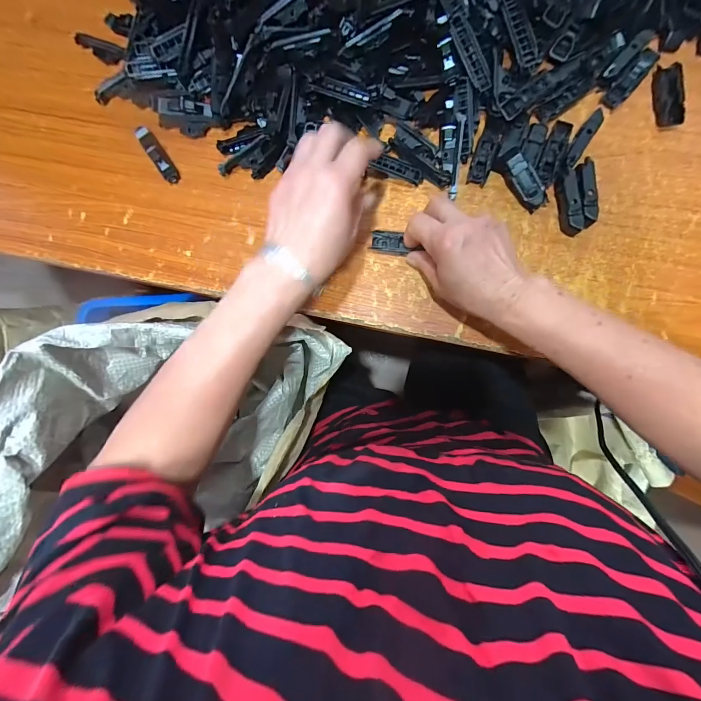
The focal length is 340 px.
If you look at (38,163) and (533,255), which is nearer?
(533,255)

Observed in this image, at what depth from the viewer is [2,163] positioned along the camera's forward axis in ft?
1.42

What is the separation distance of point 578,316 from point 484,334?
10.1 centimetres

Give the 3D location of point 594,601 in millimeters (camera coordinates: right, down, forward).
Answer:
(112, 115, 156)

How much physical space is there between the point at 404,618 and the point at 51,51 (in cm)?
70.0

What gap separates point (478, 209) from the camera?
38.2 centimetres

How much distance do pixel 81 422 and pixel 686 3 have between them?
742mm

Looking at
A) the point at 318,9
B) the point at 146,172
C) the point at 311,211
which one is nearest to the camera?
the point at 311,211

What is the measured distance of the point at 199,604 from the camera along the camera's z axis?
0.566ft

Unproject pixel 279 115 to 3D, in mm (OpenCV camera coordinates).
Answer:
(-77, -254, 369)

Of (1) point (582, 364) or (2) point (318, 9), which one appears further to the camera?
(2) point (318, 9)

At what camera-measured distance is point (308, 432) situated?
0.43 meters

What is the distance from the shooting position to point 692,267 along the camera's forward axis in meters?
0.36

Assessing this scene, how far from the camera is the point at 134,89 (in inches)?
16.11

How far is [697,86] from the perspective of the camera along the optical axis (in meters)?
0.36

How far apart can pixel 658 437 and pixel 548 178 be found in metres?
0.28

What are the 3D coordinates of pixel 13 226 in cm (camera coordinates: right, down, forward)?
(-41.3, -15.2, 41.8)

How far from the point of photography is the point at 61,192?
0.42m

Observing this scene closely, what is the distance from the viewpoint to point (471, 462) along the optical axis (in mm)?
253

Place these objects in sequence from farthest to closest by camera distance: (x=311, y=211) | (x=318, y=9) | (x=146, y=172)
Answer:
(x=146, y=172), (x=318, y=9), (x=311, y=211)

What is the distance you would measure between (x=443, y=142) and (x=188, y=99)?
29.5 centimetres

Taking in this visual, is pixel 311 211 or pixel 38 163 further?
pixel 38 163

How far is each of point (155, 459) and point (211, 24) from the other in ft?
1.44
